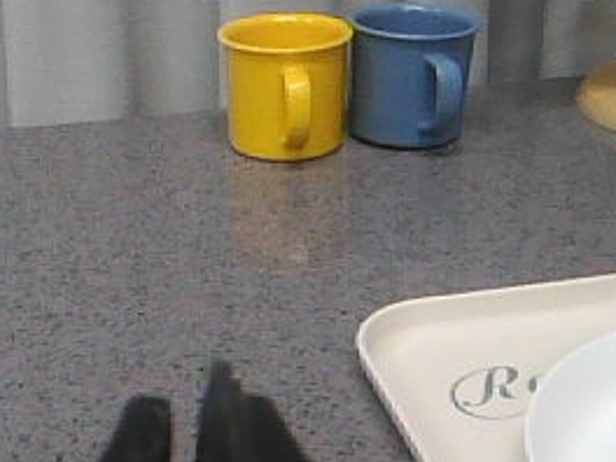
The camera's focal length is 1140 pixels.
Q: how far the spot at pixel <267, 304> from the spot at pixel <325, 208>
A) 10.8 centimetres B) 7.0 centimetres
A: A)
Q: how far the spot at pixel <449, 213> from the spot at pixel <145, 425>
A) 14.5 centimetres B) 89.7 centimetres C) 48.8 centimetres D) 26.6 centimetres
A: C)
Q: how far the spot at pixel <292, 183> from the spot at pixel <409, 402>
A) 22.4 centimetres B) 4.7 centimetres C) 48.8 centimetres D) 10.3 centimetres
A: A)
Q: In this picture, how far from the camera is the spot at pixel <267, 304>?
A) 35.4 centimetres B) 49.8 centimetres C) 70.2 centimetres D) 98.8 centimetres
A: B)
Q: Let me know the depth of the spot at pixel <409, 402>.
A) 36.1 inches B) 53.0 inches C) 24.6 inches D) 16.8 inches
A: D)
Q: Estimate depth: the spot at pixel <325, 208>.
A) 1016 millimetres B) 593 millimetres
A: B)
